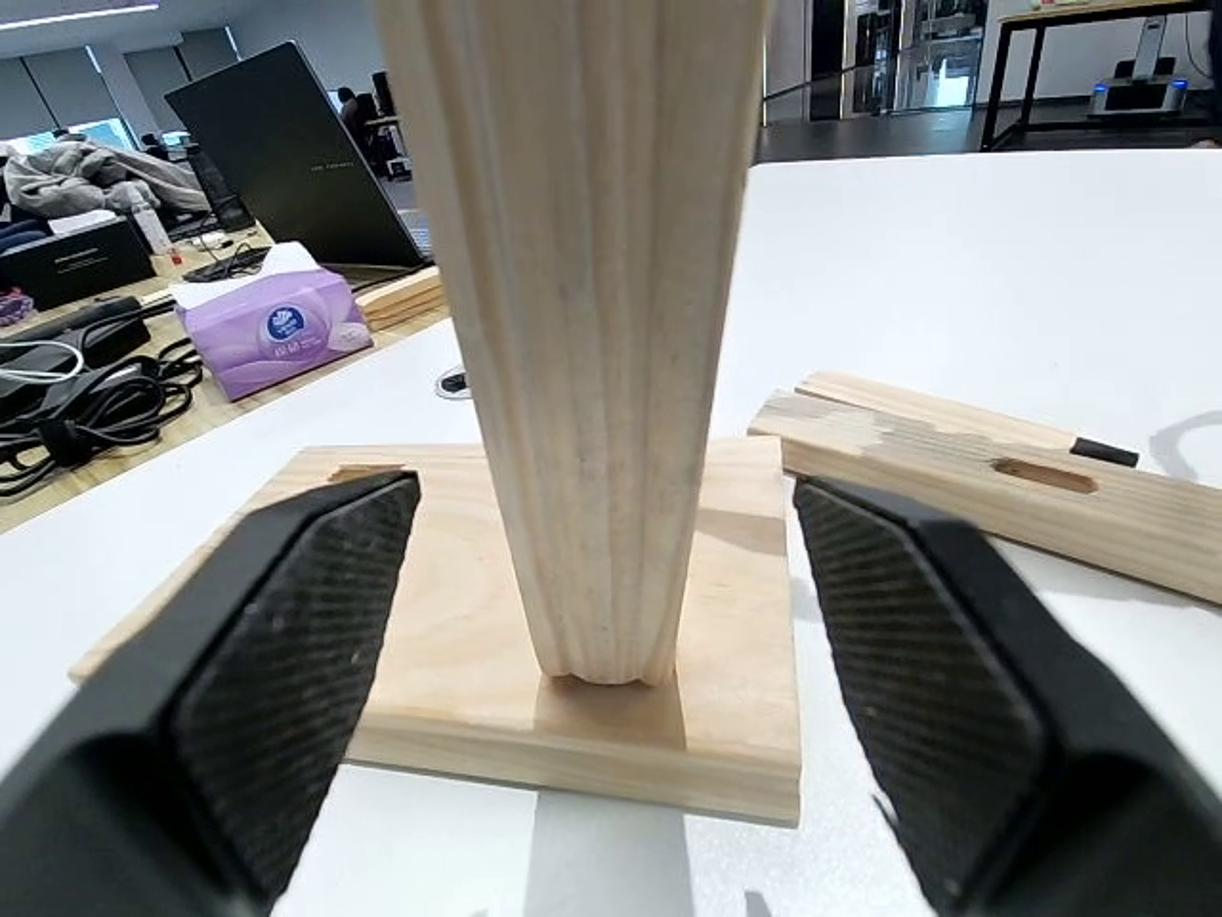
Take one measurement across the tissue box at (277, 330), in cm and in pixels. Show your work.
Physical size ≈ 9.0 cm
Edge pixels: (256, 278), (295, 375)
Size in pixels = √((295 − 256)² + (375 − 278)²) = 105 px
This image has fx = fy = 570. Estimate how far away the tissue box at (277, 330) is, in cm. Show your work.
Distance = focal length × physical size ÷ size in pixels = 570 × 9.0 ÷ 105 = 48.9 cm
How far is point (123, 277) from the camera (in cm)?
99.0
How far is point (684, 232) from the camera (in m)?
0.071
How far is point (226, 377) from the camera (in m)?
0.439
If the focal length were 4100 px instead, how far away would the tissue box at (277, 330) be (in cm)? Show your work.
Distance = focal length × physical size ÷ size in pixels = 4100 × 9.0 ÷ 105 = 351.4 cm
